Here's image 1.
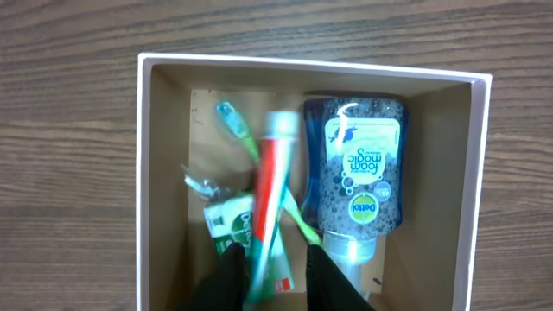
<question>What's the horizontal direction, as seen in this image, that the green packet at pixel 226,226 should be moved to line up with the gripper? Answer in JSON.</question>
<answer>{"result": "right"}</answer>
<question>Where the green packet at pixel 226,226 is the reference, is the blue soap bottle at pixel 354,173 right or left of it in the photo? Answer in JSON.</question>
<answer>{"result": "right"}</answer>
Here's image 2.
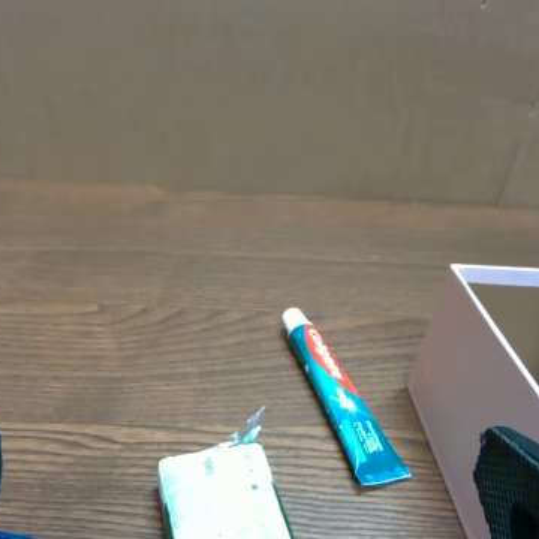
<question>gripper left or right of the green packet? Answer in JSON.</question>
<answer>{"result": "right"}</answer>
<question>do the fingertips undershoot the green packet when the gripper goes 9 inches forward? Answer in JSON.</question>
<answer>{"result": false}</answer>
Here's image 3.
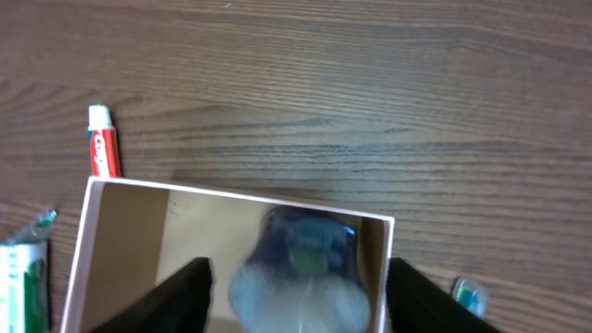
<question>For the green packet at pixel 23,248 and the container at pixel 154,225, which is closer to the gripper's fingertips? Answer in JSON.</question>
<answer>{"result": "container"}</answer>
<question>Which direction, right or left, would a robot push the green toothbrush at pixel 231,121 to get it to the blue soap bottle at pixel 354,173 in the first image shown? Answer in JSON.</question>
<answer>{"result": "right"}</answer>
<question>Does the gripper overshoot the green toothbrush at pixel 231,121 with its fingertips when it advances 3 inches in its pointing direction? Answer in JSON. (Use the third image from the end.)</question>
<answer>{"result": false}</answer>
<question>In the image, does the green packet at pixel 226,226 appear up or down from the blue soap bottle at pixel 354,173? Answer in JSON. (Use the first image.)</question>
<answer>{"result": "down"}</answer>
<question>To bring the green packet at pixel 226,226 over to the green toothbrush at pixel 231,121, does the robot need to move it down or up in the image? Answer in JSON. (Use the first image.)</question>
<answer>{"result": "up"}</answer>
